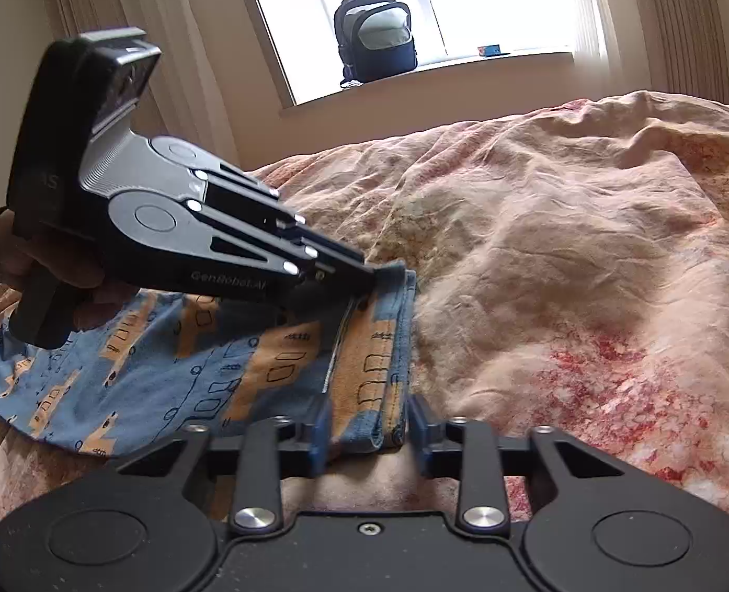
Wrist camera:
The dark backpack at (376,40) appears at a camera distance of one hundred forty-two centimetres.
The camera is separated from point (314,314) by twenty-three centimetres.
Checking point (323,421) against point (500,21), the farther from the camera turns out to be point (500,21).
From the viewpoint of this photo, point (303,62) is one hundred sixty-nine centimetres away.
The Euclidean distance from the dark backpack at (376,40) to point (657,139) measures one hundred fifty-three centimetres.
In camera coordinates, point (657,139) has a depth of twenty-five centimetres.
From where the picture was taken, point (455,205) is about twenty-seven centimetres away.
